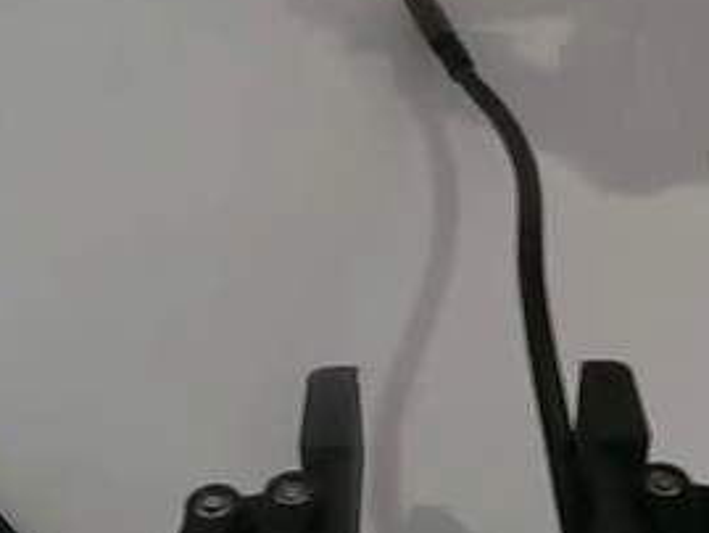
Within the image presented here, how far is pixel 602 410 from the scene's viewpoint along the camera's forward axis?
15.9 cm

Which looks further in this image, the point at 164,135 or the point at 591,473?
the point at 164,135

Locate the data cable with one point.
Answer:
(525, 236)

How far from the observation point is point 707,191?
0.257 metres

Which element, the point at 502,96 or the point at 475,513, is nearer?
the point at 475,513

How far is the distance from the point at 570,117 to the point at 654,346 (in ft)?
0.228

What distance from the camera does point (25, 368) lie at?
22.6cm

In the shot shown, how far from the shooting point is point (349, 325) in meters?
0.233

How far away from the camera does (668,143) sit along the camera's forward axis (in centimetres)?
26.5

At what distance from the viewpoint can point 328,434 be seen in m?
0.158

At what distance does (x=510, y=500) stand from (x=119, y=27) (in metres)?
0.162

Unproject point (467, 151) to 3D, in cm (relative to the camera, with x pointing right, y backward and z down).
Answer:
(2.9, -26.3, -2.9)

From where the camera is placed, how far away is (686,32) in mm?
288

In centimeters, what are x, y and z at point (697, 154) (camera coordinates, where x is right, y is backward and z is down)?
(8.8, -26.4, -2.9)

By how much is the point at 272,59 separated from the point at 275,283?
0.070 meters

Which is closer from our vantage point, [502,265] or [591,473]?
[591,473]

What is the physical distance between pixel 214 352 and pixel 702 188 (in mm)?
127

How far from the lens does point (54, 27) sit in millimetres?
283
